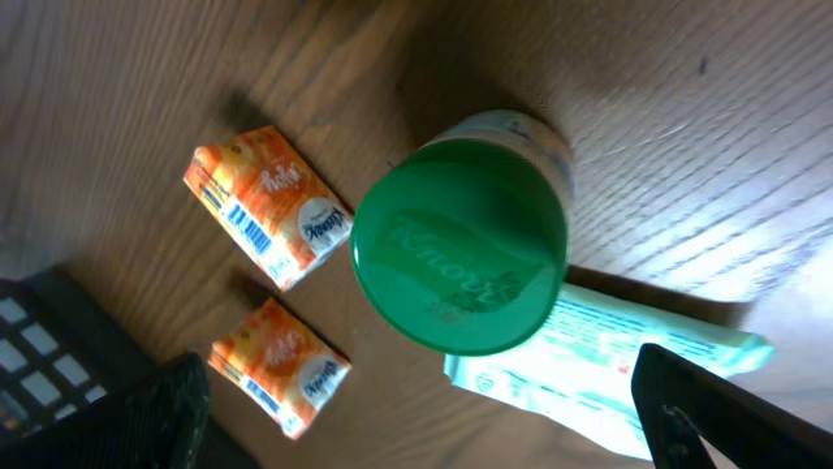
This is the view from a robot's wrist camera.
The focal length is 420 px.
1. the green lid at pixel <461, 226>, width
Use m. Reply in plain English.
From the image, the width of the green lid at pixel <461, 226> is estimated at 0.067 m.
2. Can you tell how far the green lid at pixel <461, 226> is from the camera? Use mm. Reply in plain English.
In camera coordinates, the green lid at pixel <461, 226> has a depth of 118 mm.
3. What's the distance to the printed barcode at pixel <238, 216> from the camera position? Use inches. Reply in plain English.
Along the camera's viewing axis, the printed barcode at pixel <238, 216> is 7.8 in out.
